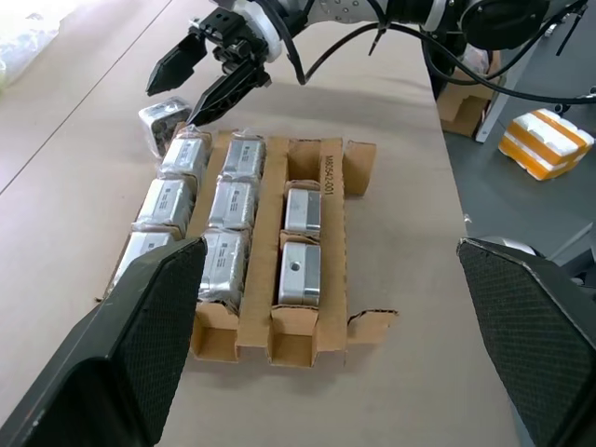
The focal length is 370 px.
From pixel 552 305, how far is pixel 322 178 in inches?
8.18

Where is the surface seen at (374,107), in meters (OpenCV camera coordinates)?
(0.082, -0.124, 0.386)

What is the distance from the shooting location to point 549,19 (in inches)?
12.00

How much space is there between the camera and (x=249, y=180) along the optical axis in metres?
0.249

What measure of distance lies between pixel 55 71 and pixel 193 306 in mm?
437

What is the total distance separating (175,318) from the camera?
0.260 feet

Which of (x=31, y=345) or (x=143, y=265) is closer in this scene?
(x=143, y=265)

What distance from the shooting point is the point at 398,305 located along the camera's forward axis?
0.239 m

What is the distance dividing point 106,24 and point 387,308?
0.505m

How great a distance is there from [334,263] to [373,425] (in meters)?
0.089

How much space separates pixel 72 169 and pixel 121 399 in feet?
1.002

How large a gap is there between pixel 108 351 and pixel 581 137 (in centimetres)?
168.2

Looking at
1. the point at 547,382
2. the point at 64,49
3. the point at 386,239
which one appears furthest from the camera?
the point at 64,49

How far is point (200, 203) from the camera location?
0.821ft

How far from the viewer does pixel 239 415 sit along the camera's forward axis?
7.56 inches

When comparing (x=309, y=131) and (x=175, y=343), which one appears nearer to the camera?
(x=175, y=343)

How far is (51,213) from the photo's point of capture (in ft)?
0.905

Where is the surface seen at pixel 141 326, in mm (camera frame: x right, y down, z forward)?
(-27, 18, 64)

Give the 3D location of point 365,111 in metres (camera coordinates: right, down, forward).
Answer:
(0.071, -0.119, 0.381)

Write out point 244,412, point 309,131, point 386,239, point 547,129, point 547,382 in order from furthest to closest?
point 547,129 > point 309,131 > point 386,239 > point 244,412 > point 547,382

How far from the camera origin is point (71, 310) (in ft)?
0.738

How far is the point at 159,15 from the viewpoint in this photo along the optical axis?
1.659 ft

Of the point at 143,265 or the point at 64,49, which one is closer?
the point at 143,265
